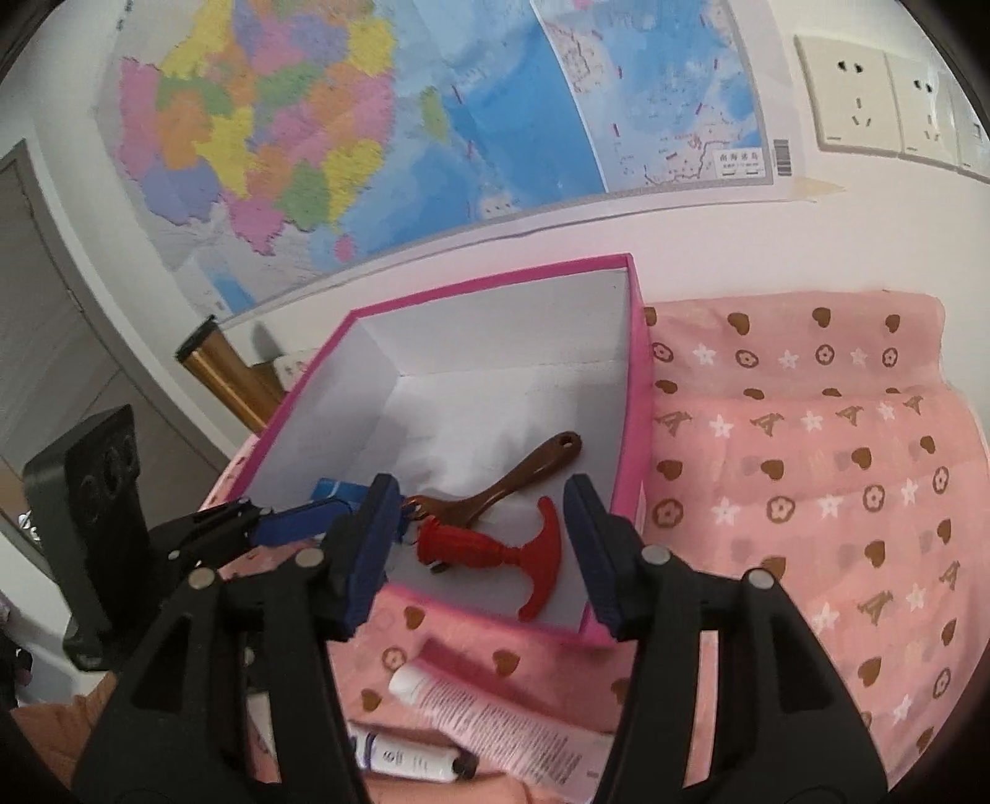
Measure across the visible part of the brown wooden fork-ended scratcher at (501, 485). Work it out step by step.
Actual span ~ 11.9 cm
Edge pixels: (431, 516), (579, 453)
Span in pixels = sqrt((579 - 431)**2 + (516 - 453)**2) = 161 px
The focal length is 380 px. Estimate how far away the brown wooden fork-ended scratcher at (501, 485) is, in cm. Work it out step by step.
Depth = focal length * actual span / span in pixels = 380 * 11.9 / 161 = 28.1 cm
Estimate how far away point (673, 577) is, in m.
0.065
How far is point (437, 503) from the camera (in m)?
0.279
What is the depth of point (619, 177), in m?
0.232
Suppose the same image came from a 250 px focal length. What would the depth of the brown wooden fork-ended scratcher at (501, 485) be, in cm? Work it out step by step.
Depth = focal length * actual span / span in pixels = 250 * 11.9 / 161 = 18.5 cm
